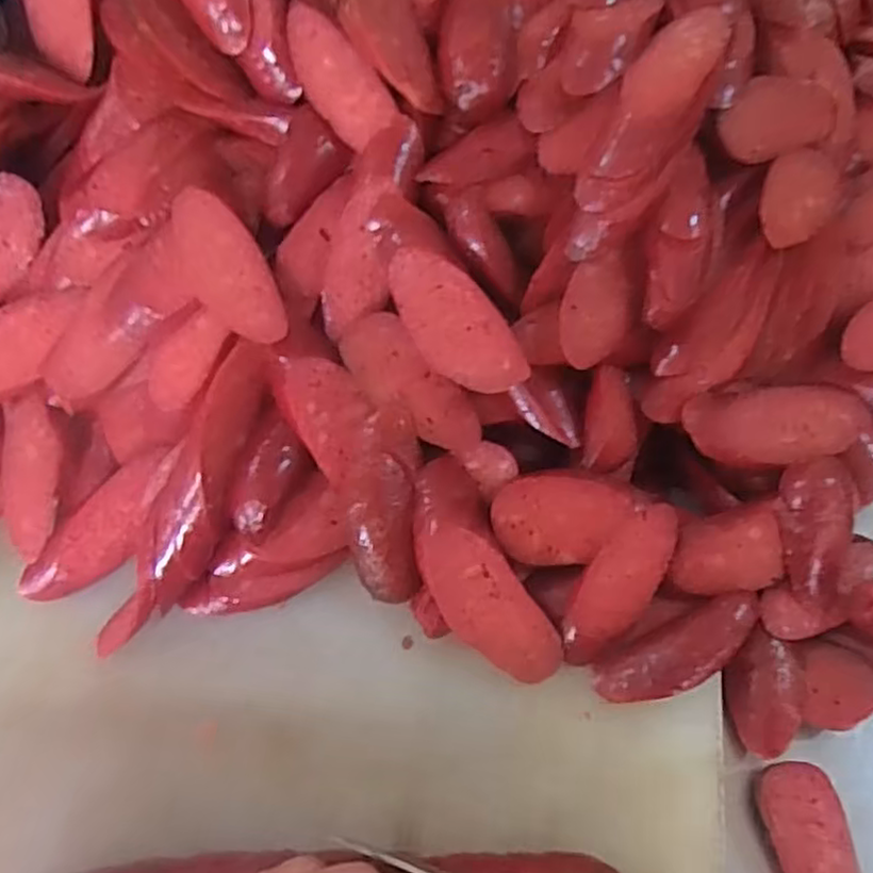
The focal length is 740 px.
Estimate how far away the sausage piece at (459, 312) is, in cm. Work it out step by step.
Edges: (396, 251), (506, 391)
Actual size ≈ 8.2 cm
Apparent size = sqrt((506 - 396)^2 + (391 - 251)^2) = 178 px
Distance from the camera = focal length * actual size / apparent size = 740 * 8.2 / 178 = 34.1 cm
